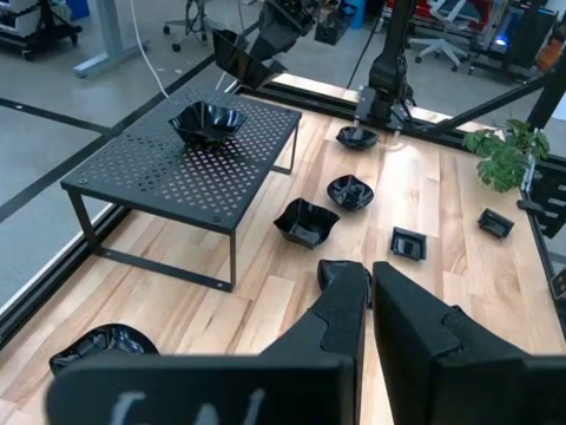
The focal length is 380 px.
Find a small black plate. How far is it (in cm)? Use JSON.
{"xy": [409, 241], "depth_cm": 67.3}
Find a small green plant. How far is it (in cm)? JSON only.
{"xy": [506, 154], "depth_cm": 80.9}
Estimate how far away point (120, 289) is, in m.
0.507
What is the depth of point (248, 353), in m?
0.476
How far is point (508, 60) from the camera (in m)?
3.677
